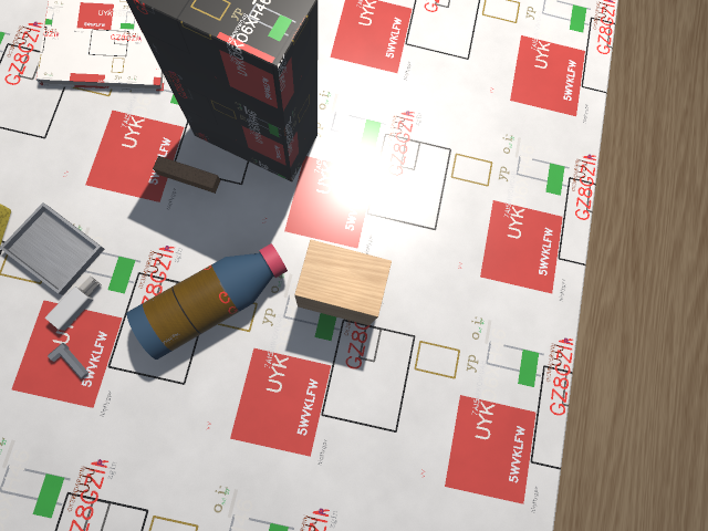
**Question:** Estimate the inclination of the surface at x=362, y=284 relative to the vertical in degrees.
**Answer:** 90 deg

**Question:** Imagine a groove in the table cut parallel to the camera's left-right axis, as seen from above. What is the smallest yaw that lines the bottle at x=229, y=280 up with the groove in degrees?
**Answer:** 32 deg

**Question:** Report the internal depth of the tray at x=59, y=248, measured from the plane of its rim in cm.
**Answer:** 0.8 cm

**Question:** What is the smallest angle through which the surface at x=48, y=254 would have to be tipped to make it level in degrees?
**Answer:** 0 deg

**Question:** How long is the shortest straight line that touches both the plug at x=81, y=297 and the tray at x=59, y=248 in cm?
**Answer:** 0.7 cm

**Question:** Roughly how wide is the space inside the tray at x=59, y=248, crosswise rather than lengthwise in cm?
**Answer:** 5.1 cm

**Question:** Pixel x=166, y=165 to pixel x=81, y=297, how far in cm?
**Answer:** 14.6 cm

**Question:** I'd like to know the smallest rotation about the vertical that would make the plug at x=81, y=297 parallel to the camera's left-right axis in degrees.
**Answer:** 52 deg

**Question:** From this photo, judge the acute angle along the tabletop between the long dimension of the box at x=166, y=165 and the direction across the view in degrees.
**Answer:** 18 deg

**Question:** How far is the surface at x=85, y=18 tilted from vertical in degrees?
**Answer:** 90 deg

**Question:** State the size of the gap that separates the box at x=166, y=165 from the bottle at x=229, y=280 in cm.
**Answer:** 7.4 cm

